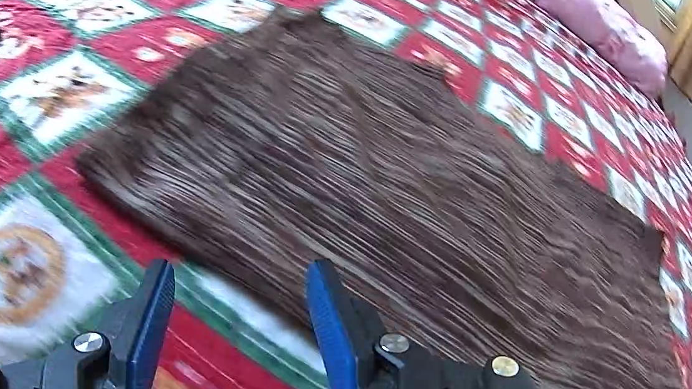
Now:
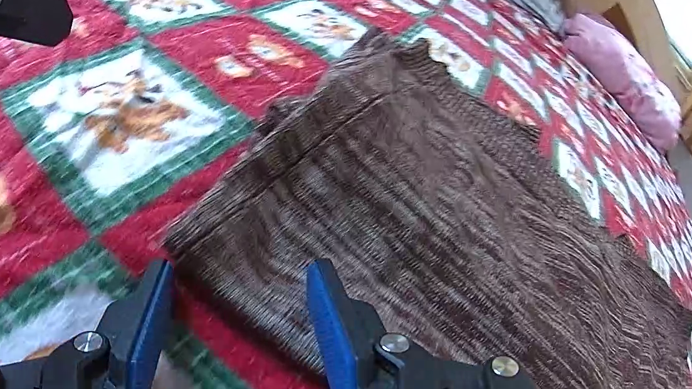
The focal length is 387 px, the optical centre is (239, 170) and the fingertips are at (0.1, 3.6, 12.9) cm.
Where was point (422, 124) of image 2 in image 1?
[290, 70]
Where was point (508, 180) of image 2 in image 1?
[391, 109]
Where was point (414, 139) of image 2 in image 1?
[271, 79]
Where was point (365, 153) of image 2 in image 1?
[220, 93]
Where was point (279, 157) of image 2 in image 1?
[154, 103]
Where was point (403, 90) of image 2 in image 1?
[280, 48]
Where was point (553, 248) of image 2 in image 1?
[435, 160]
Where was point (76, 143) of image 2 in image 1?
[29, 115]
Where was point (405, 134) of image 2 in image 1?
[263, 77]
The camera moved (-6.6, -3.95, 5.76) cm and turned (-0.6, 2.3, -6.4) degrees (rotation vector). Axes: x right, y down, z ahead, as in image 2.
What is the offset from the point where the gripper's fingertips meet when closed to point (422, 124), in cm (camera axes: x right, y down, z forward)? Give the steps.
In image 1: (290, 70)
Lens distortion: too large to triangulate
Estimated depth ≈ 18.9 cm
Right of the camera ≈ 9.8 cm
Down from the camera ≈ -2.5 cm
Offset = (right, down, depth) - fingertips = (9.8, -2.5, 18.9) - (0.1, 3.6, 12.9) = (9.7, -6.1, 6.0) cm
Between the fingers? no
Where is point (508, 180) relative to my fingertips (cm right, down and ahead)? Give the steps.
In image 1: (391, 109)
Lens distortion: too large to triangulate
Estimated depth ≈ 19.7 cm
Right of the camera ≈ 16.6 cm
Down from the camera ≈ 0.6 cm
Offset = (right, down, depth) - fingertips = (16.6, 0.6, 19.7) - (0.1, 3.6, 12.9) = (16.5, -3.0, 6.8) cm
Between the fingers? no
